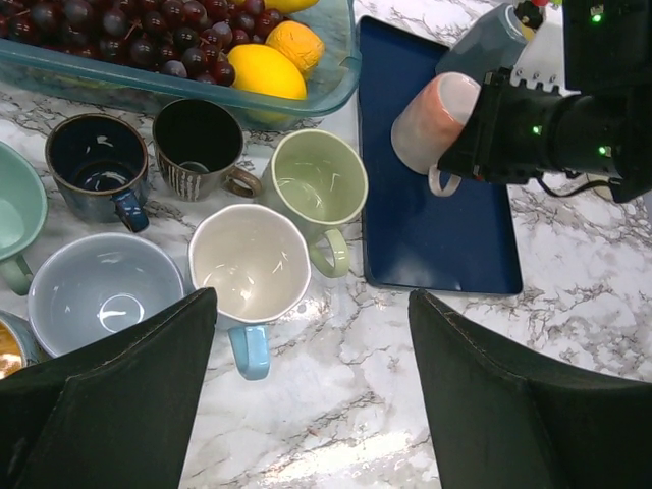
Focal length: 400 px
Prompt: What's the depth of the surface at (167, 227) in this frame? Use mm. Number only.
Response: 360

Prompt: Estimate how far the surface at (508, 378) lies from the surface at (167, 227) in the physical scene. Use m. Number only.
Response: 0.344

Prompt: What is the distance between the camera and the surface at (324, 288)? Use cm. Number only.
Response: 40.3

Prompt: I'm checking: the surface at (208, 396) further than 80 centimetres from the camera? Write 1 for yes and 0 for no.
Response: 0

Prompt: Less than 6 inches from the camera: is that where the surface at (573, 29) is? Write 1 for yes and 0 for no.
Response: 0

